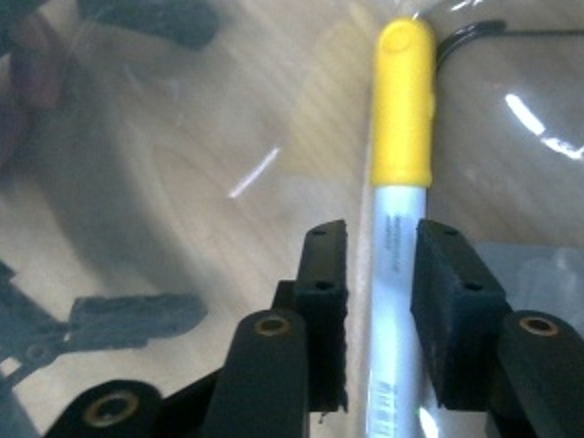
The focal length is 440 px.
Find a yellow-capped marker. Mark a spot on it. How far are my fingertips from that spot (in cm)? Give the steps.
Where the fingertips would meet: at (371, 265), depth ≈ 11.2 cm
Yellow-capped marker: at (405, 95), depth ≈ 11.8 cm
Forward = object depth − fingertip depth = 11.8 − 11.2 = 0.6 cm
Right of the fingertips ≈ 1.0 cm
Down from the fingertips ≈ -4.6 cm
Total distance = √(forward² + right² + down²) = √(0.6² + 1.0² + (-4.6)²) = 4.7 cm
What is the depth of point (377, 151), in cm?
12.4
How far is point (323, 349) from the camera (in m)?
0.080
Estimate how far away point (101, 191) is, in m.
0.176
